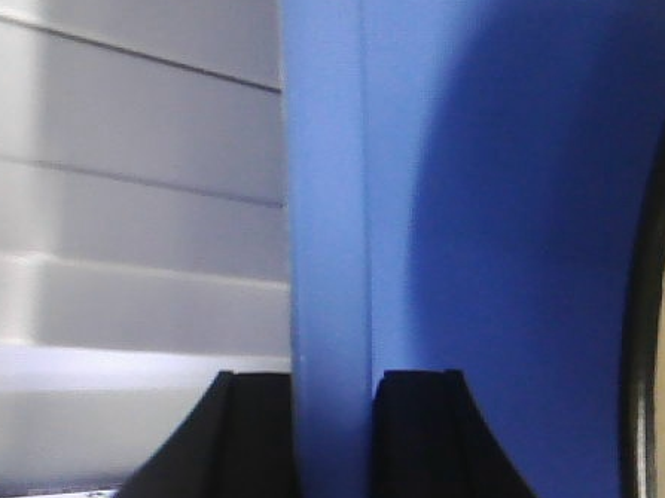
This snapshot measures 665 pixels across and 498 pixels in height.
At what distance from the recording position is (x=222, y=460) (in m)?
0.085

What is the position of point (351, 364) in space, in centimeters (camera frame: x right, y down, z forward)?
(0.3, 1.5, 9.7)

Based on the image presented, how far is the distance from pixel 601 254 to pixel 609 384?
32mm

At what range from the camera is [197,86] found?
0.217m

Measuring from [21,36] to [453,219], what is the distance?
0.114 meters

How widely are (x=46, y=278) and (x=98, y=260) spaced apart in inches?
0.51

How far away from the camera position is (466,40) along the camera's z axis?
0.167 m

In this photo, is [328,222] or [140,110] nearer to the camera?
[328,222]

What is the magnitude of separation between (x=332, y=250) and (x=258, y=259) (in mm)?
124

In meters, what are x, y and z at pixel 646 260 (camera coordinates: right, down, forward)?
(0.044, 0.002, 0.103)

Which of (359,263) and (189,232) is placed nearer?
(359,263)

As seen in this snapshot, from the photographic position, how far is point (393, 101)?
16.1cm

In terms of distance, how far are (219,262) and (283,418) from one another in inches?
5.10

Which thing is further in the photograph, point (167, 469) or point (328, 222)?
point (328, 222)

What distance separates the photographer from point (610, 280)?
0.185 m

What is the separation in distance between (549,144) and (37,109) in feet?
0.425

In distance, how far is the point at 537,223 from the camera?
0.577 ft

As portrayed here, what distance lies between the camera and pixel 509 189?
0.172 metres

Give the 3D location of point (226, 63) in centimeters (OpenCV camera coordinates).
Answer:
(-3.2, -5.6, 22.2)

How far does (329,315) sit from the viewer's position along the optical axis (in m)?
0.101

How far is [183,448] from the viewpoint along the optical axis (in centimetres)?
8.4

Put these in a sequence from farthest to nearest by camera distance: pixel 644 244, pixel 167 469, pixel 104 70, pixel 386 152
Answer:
pixel 104 70 > pixel 386 152 > pixel 644 244 > pixel 167 469

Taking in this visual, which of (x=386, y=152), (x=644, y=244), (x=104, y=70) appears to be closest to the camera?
(x=644, y=244)
